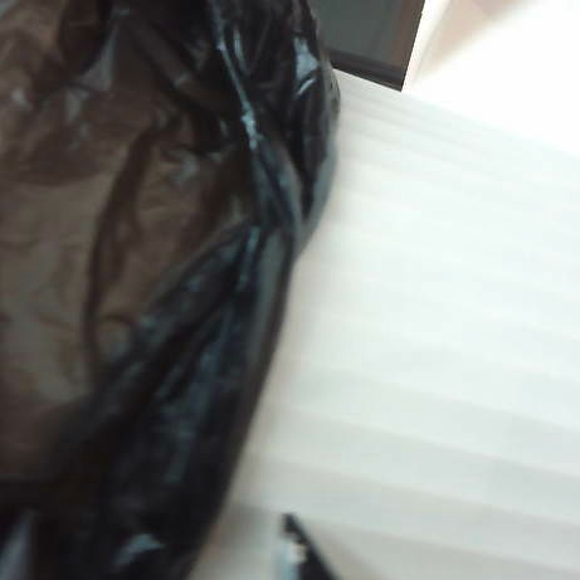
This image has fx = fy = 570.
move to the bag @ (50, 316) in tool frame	13 mm left, 39 mm up and 4 mm forward
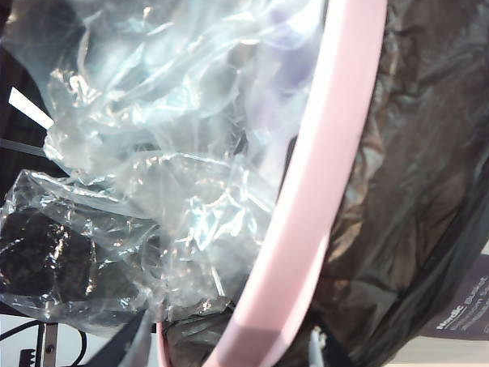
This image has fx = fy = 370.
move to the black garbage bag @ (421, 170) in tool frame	50 mm right, 32 mm up and 23 mm forward
